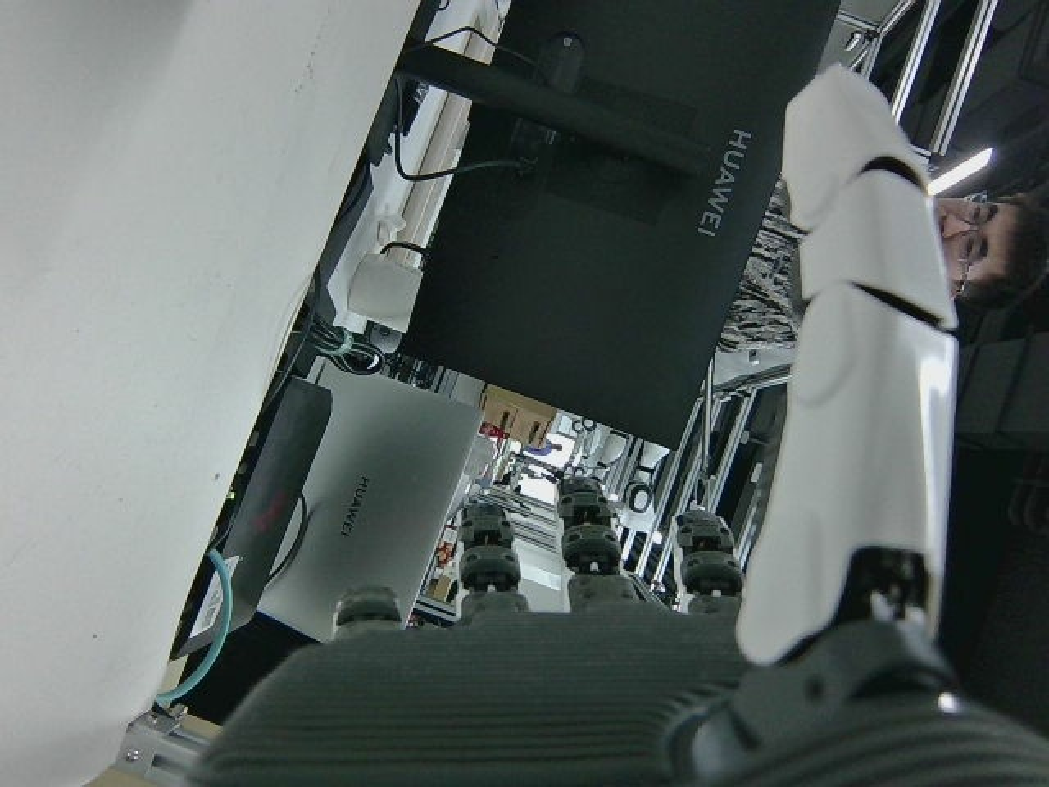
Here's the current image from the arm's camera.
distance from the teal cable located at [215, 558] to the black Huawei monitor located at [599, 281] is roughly 0.441 m
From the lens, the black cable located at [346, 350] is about 0.706 m away.
